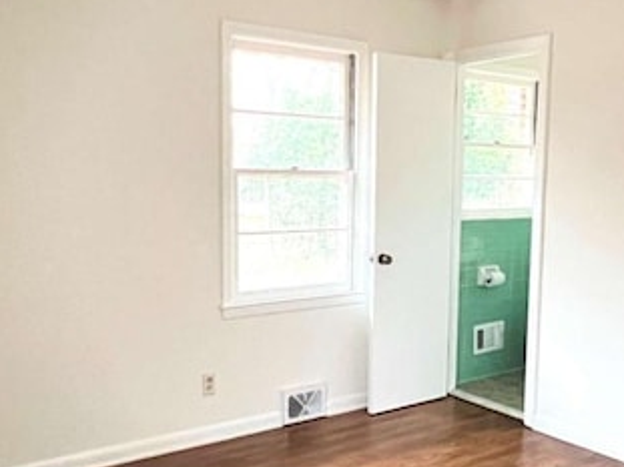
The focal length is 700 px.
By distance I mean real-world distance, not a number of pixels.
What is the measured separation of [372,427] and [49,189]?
2.08 metres

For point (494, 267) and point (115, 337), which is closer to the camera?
point (115, 337)

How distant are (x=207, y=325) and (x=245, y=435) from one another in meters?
0.64

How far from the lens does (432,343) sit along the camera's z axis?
4224mm

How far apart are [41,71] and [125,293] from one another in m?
1.04

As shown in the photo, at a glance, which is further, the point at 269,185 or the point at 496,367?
the point at 496,367

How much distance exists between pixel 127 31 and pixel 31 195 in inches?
34.0

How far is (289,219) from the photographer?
12.6 ft

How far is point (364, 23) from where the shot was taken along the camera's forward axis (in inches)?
157

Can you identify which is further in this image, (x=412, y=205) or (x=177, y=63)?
(x=412, y=205)

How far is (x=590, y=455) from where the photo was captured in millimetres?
3464

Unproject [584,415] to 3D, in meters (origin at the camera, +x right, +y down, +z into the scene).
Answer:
(1.41, 0.95, 3.60)

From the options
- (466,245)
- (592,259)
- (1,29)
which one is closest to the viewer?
(1,29)

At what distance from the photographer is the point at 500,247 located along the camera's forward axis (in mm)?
4752

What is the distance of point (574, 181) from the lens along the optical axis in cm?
362

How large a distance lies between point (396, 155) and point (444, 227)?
0.58 m

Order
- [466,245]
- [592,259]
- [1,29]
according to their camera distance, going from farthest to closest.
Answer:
[466,245] → [592,259] → [1,29]

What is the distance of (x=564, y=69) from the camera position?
11.9 feet

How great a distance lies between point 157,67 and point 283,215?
1.03m

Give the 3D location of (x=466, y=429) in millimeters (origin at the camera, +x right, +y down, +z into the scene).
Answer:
(842, 1076, 3785)

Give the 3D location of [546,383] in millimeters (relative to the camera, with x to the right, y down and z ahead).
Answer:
(1273, 820, 3784)

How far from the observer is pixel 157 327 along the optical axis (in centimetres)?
335

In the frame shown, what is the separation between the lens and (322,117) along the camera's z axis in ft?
12.8
